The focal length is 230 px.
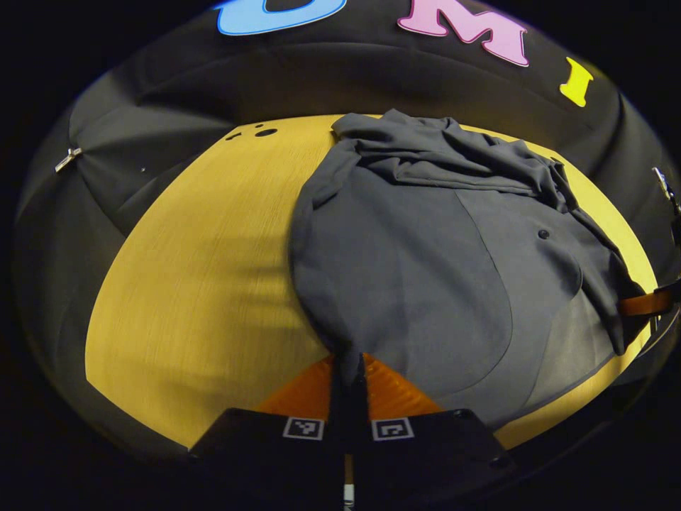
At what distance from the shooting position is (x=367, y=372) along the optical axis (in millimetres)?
113

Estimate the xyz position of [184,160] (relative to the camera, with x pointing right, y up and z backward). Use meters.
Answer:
(-0.465, 0.322, -0.497)

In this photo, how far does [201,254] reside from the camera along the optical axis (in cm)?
21.0

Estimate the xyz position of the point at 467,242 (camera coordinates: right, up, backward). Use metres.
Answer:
(0.128, 0.016, -0.205)

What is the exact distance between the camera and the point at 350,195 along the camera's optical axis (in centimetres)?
26.0

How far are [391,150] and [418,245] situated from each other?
165 mm

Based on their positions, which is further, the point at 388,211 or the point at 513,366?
the point at 388,211

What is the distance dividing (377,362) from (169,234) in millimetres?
292

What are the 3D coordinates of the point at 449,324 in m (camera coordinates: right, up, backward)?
(0.084, -0.061, -0.154)

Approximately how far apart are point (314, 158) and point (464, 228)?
0.249 metres

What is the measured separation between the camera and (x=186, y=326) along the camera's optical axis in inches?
6.23

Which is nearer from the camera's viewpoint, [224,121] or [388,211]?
[388,211]

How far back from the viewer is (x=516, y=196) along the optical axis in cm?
24.8

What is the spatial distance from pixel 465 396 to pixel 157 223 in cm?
42.8

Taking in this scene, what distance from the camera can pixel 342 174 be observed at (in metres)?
0.277

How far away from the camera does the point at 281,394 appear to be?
0.289 feet

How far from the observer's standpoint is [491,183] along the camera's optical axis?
254 mm

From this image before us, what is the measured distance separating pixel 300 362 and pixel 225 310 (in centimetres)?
8.1

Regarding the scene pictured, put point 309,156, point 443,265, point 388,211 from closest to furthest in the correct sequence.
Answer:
1. point 443,265
2. point 388,211
3. point 309,156

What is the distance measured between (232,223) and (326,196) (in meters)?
0.115

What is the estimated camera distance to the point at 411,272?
0.188 meters

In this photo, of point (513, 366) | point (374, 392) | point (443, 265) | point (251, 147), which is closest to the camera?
point (374, 392)

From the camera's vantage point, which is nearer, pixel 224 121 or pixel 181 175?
pixel 181 175
